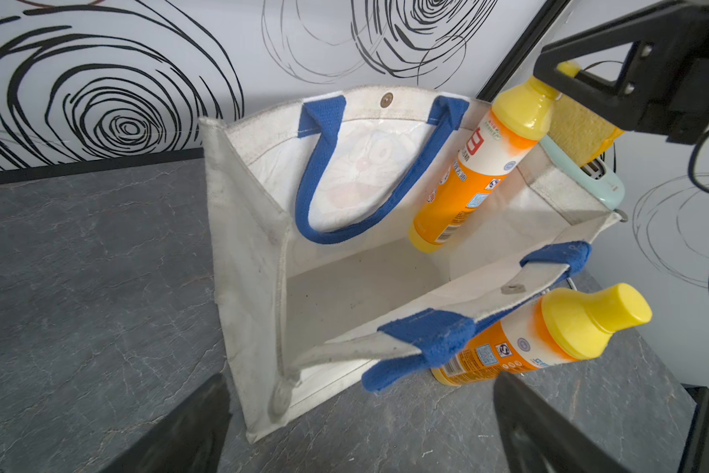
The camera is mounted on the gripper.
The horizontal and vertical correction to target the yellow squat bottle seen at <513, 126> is 0.133 meters right and 0.048 meters up.
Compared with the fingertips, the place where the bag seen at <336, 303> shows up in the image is higher.
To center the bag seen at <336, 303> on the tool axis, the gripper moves 0.031 meters left and 0.167 meters down.
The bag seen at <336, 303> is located 0.281 meters from the end effector's fingertips.
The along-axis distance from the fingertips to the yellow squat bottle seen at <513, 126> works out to 0.192 meters.
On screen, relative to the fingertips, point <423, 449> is lower.
